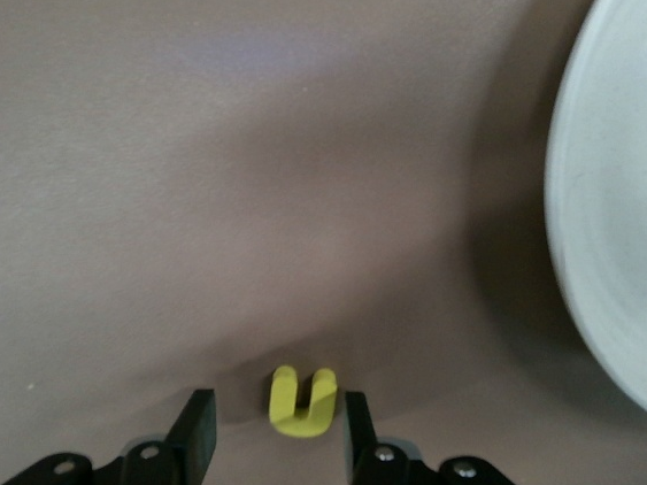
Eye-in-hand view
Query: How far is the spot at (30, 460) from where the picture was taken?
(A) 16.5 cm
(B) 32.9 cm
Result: (A)
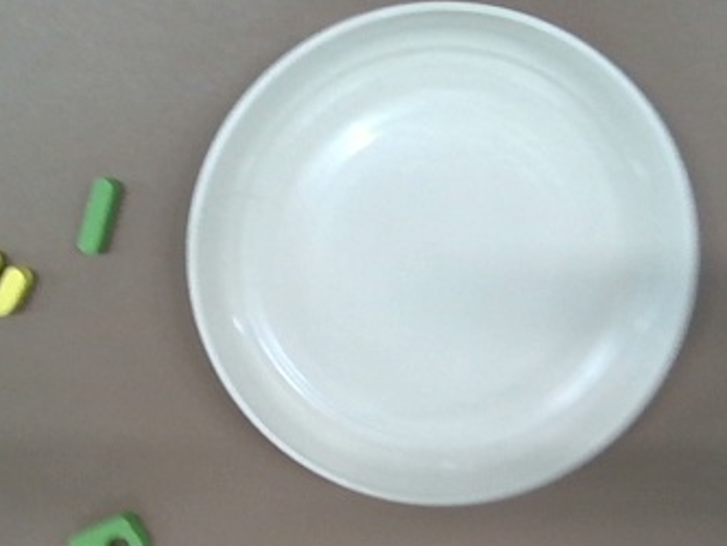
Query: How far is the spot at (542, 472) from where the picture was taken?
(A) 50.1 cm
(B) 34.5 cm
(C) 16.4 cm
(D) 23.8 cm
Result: (B)
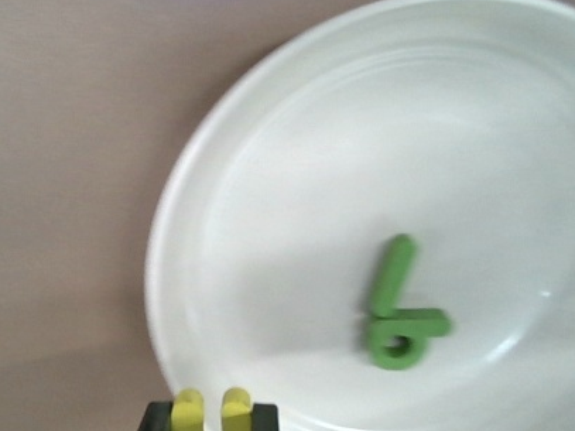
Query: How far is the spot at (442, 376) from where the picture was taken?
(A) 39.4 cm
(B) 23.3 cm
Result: (B)
